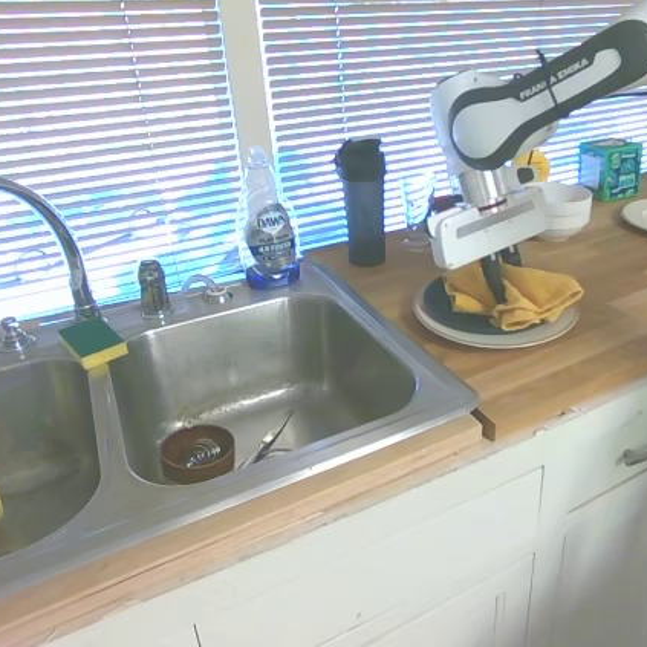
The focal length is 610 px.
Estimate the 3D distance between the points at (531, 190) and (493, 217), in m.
0.07
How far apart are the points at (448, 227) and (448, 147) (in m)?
0.11
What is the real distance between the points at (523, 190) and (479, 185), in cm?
8.2
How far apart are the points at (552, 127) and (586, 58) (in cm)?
15.8
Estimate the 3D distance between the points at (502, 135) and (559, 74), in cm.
9.1
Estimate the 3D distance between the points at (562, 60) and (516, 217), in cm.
28.2
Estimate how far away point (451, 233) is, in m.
0.86
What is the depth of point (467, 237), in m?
0.87
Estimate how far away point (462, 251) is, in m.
0.87
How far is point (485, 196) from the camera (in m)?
0.85
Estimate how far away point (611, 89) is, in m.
0.65
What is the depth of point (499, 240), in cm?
89.2
